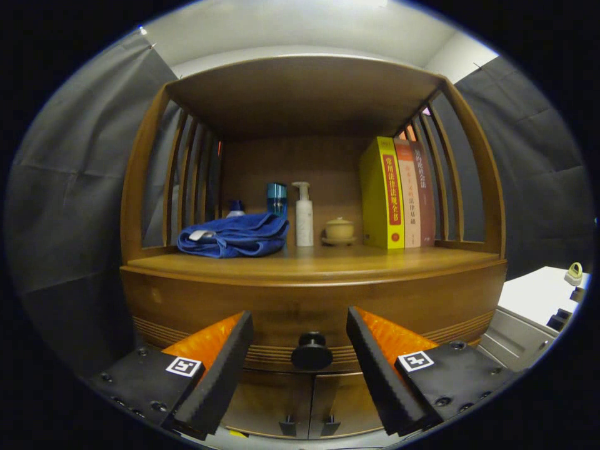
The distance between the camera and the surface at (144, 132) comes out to 22.7 centimeters.
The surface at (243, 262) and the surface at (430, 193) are 38.7 centimeters apart.
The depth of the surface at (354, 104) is 38.0 centimeters.
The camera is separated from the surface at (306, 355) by 14.3 centimeters.
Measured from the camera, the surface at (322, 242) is 52.0 centimeters away.
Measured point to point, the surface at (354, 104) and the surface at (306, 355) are 52.1 centimeters apart.
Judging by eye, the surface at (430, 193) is 36.4 centimeters from the camera.
